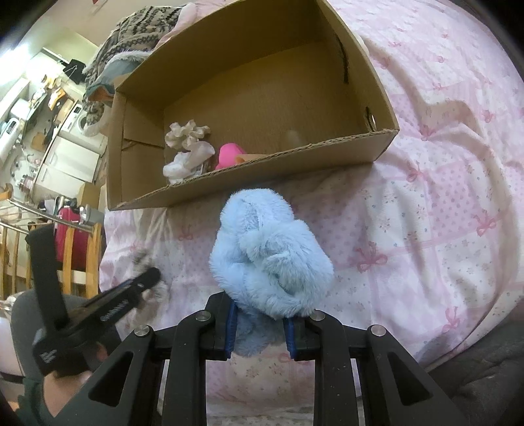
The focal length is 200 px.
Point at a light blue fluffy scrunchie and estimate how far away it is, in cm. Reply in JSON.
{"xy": [268, 261], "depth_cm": 8.4}
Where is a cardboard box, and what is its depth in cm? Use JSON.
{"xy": [261, 71], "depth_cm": 20.4}
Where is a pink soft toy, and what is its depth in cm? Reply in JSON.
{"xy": [228, 153], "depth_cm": 18.5}
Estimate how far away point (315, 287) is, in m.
0.078
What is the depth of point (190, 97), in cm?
25.3
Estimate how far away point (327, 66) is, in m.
0.171
